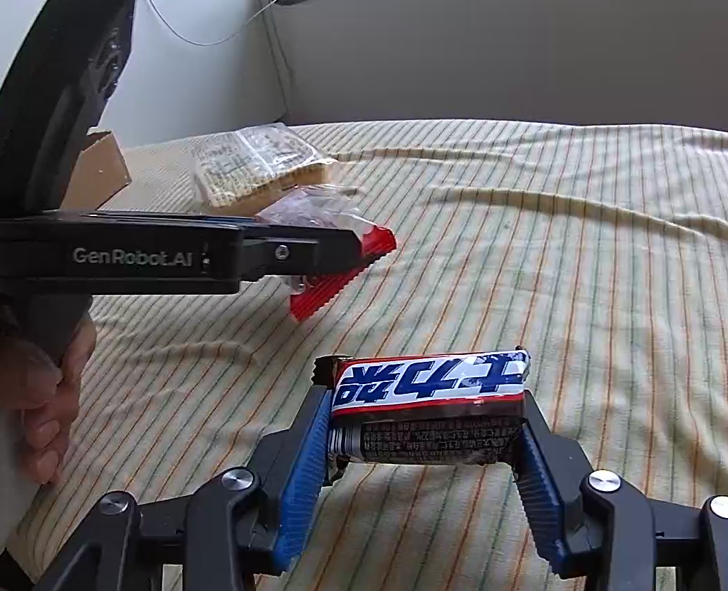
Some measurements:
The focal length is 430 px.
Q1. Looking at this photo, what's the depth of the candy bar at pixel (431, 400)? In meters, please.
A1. It's roughly 0.100 m from the lens.

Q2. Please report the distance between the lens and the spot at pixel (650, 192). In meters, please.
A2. I'd say 0.212 m.

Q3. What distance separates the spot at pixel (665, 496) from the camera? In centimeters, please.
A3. Roughly 9.9 cm from the viewpoint.

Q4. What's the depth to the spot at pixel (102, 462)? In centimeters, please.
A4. Close to 15.6 cm.

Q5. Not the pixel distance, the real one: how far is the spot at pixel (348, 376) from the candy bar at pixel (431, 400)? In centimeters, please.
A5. They're about 2.6 cm apart.

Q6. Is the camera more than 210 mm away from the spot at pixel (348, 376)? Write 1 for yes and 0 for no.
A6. 0

